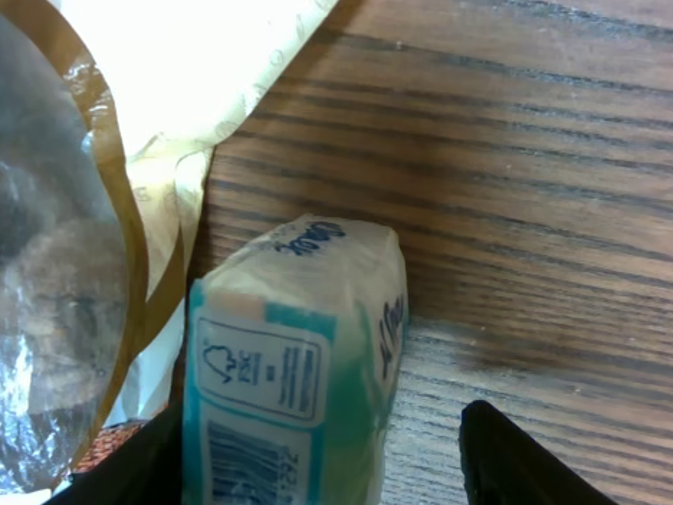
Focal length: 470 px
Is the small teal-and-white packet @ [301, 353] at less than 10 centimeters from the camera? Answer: yes
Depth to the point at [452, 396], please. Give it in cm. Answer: 11.1 centimeters
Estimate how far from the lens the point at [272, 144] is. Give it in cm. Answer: 10.5 centimeters
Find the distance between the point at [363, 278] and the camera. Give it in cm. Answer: 7.4 centimeters
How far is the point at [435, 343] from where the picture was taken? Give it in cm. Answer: 10.9 centimeters
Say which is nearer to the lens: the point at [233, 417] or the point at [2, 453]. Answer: the point at [233, 417]
